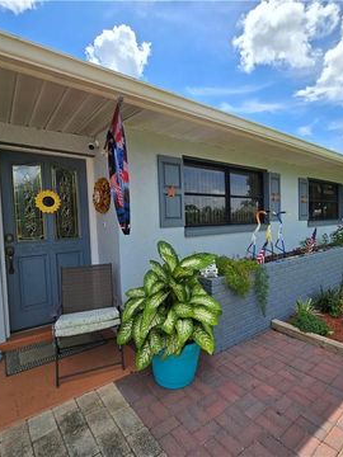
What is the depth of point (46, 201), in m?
3.188
